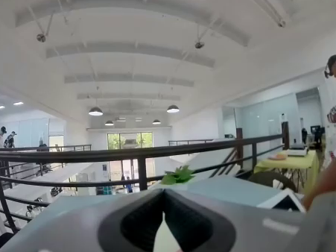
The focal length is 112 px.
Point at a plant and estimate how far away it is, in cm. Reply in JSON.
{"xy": [178, 176], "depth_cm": 56.1}
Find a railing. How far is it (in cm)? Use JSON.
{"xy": [106, 156], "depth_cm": 71.3}
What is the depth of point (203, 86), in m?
4.971
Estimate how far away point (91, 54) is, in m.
2.840
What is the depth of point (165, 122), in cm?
707.8
